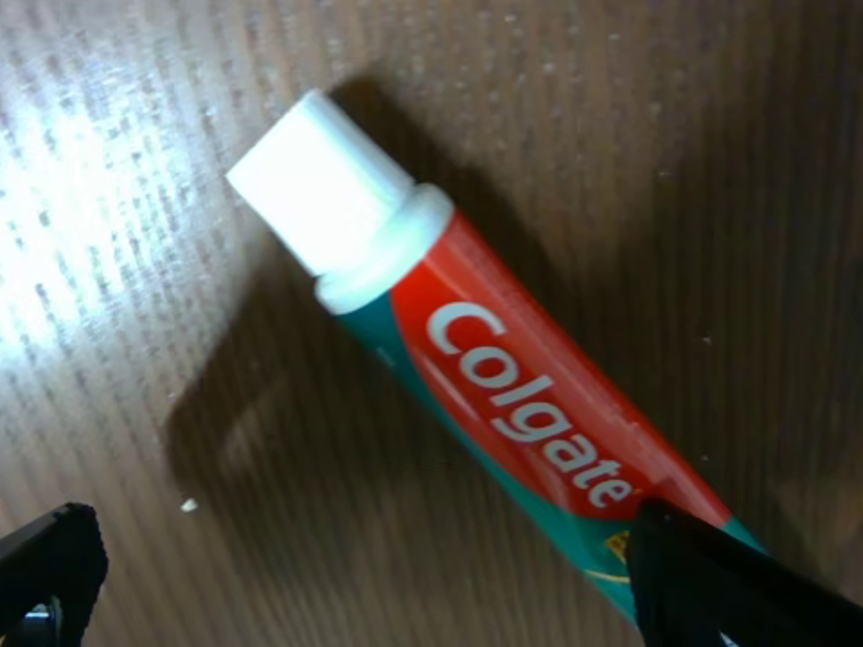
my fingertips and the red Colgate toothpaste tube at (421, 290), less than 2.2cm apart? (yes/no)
no

